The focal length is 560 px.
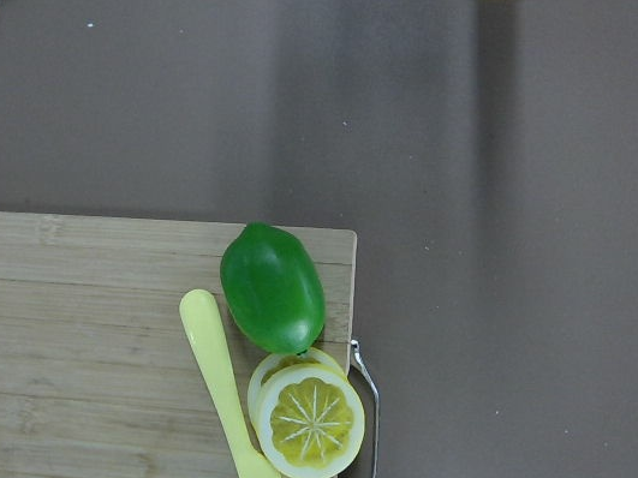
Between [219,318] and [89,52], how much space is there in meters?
0.20

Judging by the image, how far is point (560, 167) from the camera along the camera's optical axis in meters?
0.33

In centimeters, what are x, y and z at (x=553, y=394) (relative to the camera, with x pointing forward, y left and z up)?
(31.5, -13.3, -8.8)

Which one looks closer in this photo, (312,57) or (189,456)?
(189,456)

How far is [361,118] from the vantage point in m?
0.34

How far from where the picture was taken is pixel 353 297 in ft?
1.08

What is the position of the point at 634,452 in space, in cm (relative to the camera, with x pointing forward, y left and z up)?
(30.8, -17.6, -11.9)

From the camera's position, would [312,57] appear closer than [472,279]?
No

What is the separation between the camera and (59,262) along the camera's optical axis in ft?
1.10

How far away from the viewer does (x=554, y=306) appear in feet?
1.05

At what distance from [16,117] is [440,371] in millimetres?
315

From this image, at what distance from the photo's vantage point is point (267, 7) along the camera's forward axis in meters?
0.36

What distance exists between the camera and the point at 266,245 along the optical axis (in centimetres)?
28.0

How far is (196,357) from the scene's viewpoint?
0.31 meters

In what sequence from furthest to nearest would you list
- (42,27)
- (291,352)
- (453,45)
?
1. (42,27)
2. (453,45)
3. (291,352)

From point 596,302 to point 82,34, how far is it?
36.2 cm

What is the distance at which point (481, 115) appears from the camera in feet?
1.11

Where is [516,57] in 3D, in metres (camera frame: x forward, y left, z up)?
(0.340, -0.120, 0.111)

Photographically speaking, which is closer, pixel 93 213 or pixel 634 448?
pixel 634 448

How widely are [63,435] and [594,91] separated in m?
0.37

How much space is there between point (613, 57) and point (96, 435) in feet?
1.24

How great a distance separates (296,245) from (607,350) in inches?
7.37

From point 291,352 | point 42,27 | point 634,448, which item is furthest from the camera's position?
point 42,27
